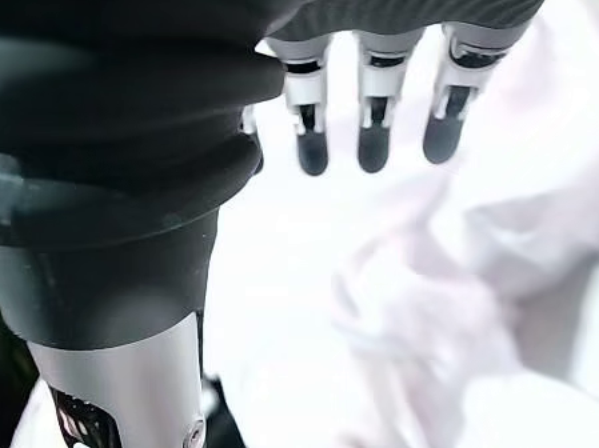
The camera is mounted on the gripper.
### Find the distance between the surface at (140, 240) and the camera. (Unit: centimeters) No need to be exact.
6 centimeters

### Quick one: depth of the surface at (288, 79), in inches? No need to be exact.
6 inches

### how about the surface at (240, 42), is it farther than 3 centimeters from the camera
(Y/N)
Y

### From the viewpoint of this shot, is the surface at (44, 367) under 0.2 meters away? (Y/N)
Y

